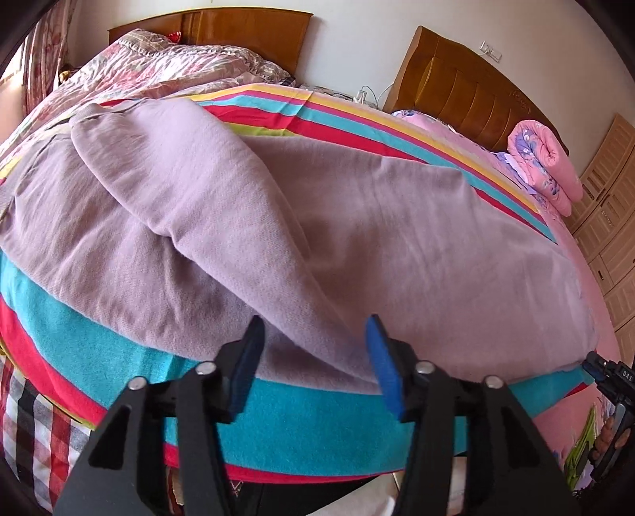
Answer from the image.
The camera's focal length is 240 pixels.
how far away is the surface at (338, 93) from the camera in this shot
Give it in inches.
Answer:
49.3
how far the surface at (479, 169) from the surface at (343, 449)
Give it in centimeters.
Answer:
59.9
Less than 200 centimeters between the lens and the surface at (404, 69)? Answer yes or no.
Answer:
yes
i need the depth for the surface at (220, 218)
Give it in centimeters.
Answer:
12.2
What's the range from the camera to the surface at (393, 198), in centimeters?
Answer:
23.3
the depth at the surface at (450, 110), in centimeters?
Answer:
114.2
